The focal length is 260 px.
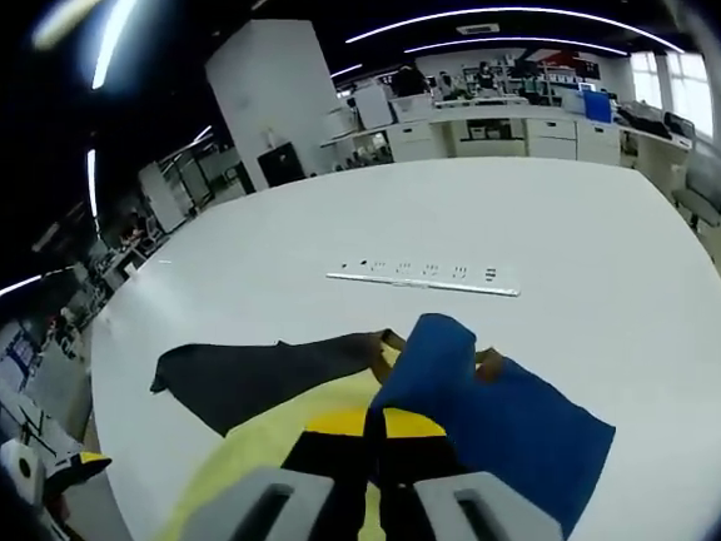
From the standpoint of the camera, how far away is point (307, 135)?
2515 millimetres

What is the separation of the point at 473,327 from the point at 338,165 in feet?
8.929

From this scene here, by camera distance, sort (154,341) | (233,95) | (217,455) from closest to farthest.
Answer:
(217,455) → (154,341) → (233,95)

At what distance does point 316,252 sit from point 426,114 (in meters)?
1.952

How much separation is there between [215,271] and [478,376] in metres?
0.660

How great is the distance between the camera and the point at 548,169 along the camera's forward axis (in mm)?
548

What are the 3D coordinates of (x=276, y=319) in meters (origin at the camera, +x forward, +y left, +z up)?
(0.387, 0.130, -0.075)

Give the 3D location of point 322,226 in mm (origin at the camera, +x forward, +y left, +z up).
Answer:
(622, 91, 106)

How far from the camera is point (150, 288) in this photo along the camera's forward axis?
0.772 metres

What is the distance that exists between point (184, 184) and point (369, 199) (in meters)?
6.271

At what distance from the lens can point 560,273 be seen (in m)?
0.279

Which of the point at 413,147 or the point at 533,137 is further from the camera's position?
the point at 413,147

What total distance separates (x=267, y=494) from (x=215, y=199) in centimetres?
648.7

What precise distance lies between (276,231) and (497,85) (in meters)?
5.685

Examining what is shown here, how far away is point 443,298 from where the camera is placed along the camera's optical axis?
1.045 feet

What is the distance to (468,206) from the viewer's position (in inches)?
19.33

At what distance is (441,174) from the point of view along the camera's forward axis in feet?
2.231

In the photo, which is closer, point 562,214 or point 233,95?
point 562,214

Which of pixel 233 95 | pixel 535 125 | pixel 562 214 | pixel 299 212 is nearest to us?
pixel 562 214

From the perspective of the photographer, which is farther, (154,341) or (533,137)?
(533,137)

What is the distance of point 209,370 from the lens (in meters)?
0.333

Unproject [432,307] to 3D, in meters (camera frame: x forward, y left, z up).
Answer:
(0.313, -0.088, -0.045)

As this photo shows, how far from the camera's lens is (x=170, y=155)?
4.481 m
